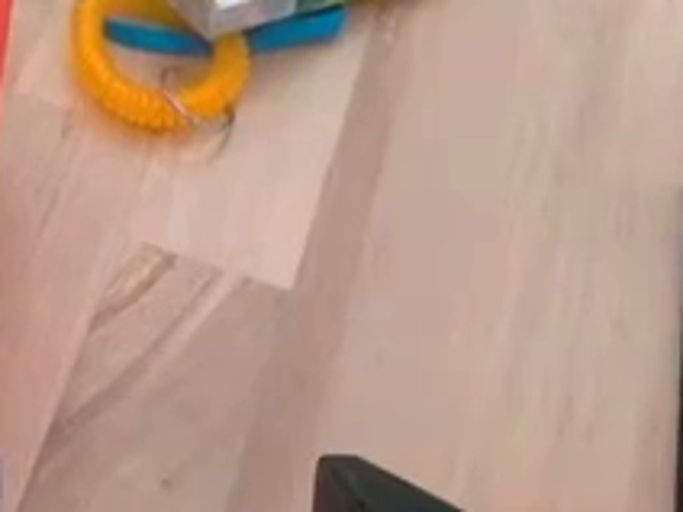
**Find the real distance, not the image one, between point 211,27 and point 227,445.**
11.3 cm

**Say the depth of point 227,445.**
25.4 cm

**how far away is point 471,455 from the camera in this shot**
26.9 cm

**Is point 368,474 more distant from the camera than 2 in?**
Yes

